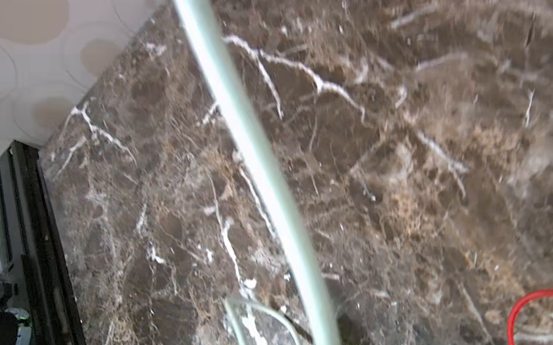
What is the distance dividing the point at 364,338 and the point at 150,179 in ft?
0.945

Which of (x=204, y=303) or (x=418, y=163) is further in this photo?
(x=204, y=303)

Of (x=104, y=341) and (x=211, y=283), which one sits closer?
(x=211, y=283)

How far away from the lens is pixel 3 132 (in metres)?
0.618

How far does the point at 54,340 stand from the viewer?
0.408m

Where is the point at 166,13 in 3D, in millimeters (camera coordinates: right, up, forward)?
(-140, 199, 524)

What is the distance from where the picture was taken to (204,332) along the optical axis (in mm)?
304

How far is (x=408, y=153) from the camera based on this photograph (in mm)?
253

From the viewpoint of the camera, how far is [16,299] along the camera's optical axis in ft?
1.483

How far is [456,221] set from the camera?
21.6 centimetres

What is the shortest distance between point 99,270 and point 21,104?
328 millimetres

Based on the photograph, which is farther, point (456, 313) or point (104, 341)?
point (104, 341)

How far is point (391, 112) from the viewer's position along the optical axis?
0.274 meters

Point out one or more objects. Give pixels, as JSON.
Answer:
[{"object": "thin red cable", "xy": [512, 334]}]

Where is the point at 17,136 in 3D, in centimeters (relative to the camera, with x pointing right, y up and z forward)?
(-38.4, 4.9, 62.8)

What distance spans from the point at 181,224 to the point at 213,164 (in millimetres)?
63

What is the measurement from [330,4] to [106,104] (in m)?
0.330

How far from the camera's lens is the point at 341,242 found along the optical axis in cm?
26.0
